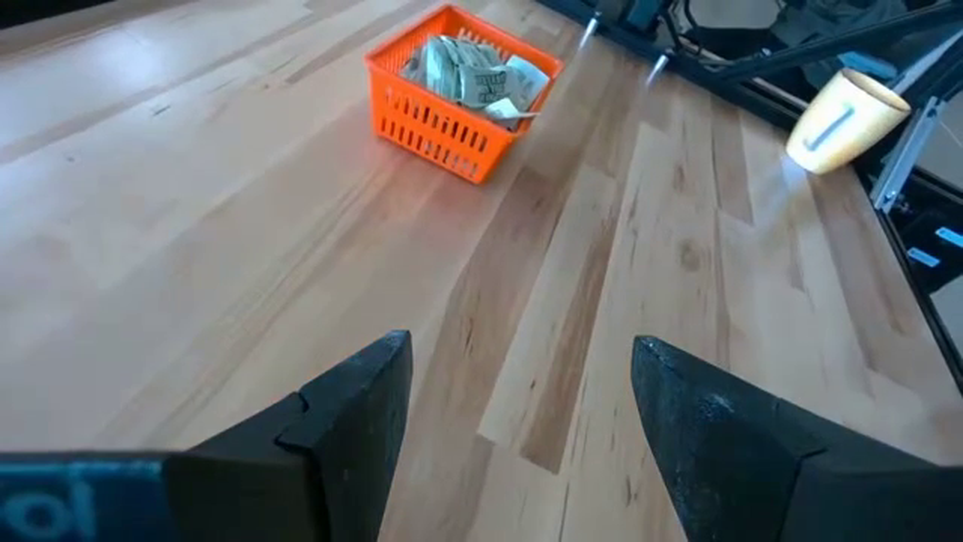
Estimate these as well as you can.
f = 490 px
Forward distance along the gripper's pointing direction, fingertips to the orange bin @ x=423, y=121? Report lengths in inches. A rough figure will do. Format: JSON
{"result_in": 10}

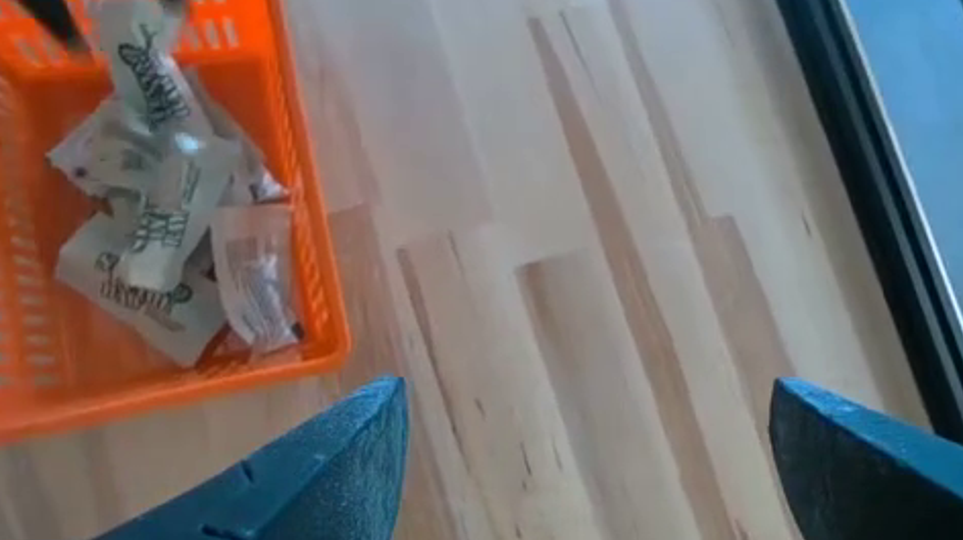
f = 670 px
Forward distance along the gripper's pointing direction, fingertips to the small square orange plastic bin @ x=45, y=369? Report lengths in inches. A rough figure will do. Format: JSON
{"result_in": 4}

